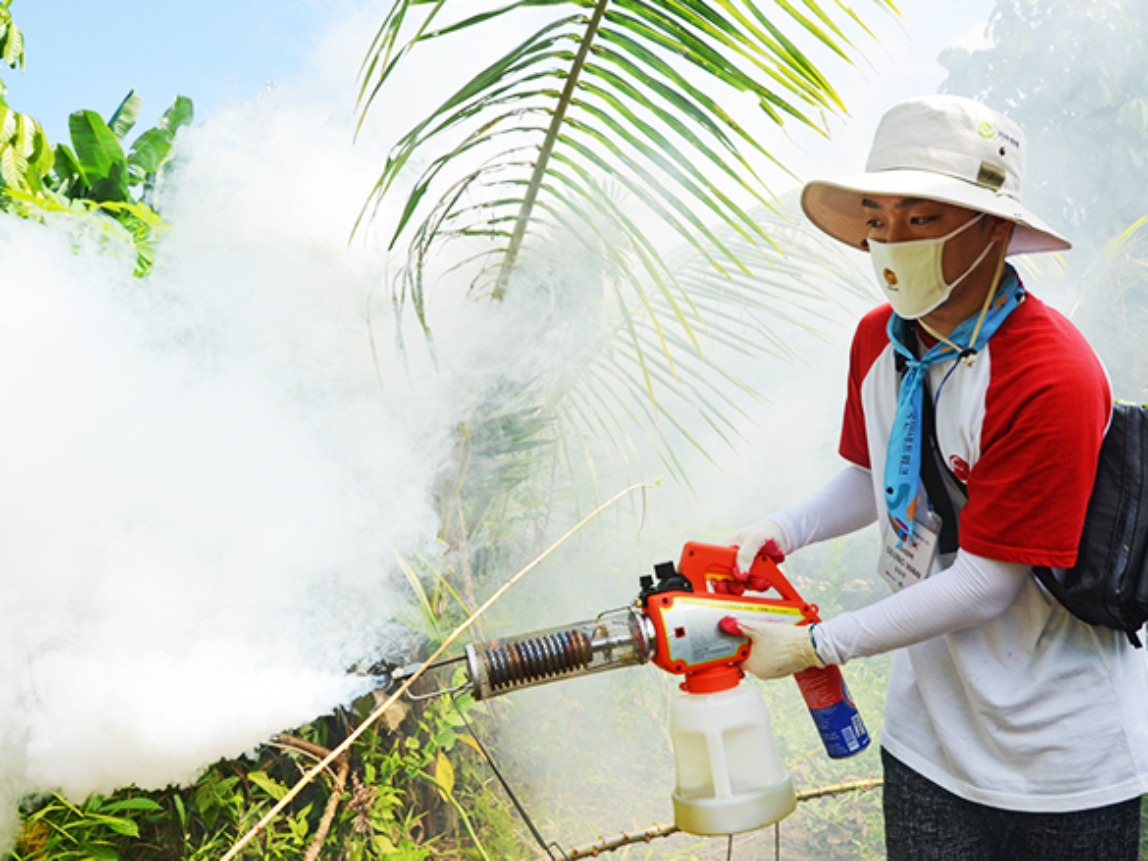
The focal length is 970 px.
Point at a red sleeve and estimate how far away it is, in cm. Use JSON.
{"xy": [1037, 442], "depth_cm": 113.3}
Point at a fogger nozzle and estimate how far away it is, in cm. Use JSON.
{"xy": [560, 652], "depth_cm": 125.4}
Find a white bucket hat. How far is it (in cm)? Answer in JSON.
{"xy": [937, 171], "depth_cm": 121.6}
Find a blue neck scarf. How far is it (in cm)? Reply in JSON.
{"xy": [915, 401], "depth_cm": 129.4}
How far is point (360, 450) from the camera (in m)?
1.846
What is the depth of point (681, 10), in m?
1.576
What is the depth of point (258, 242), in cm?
184.8
